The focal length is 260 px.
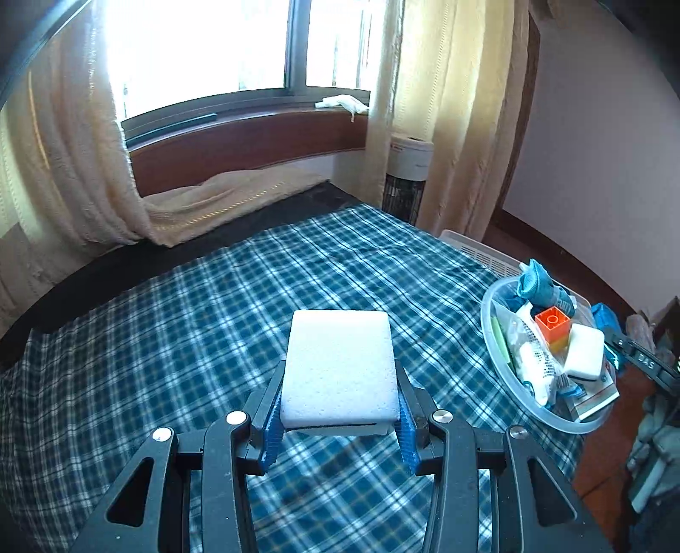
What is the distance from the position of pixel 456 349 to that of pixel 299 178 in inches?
17.66

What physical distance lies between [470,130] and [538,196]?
5.777 ft

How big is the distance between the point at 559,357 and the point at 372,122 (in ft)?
1.883

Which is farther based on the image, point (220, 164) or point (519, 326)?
point (220, 164)

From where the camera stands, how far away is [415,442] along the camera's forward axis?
70mm

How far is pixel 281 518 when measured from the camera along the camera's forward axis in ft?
0.446

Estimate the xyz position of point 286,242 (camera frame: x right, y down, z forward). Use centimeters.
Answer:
(-8.0, -8.2, 36.9)

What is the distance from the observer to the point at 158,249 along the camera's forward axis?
341mm

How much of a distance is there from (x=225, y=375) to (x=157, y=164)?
1.217 ft

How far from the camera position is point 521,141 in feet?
5.208

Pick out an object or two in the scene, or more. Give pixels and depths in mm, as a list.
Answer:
- white sponge (339, 367): 103 mm
- orange block (552, 326): 209 mm

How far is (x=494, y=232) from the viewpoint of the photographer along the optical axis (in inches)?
81.03

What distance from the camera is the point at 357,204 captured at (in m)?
0.474

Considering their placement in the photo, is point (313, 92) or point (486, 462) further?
point (313, 92)

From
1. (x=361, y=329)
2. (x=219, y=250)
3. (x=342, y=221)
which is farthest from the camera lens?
(x=342, y=221)

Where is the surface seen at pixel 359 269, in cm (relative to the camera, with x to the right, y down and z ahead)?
(2.3, -3.7, 33.2)

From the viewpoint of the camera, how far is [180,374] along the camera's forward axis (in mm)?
210

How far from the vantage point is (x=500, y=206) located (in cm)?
209.2
